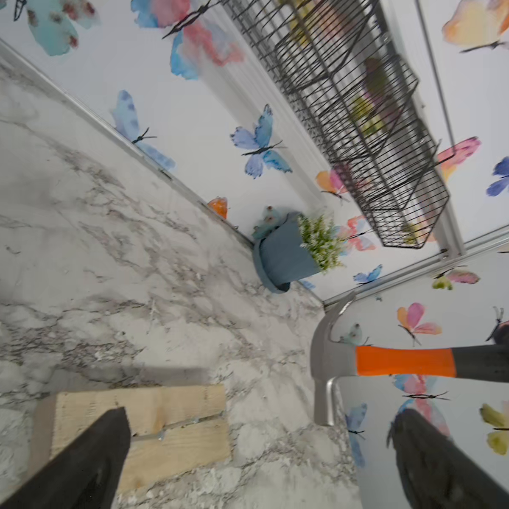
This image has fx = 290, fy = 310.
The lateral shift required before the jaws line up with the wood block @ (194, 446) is 3 inches left.
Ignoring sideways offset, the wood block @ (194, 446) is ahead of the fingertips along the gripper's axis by 5 inches.
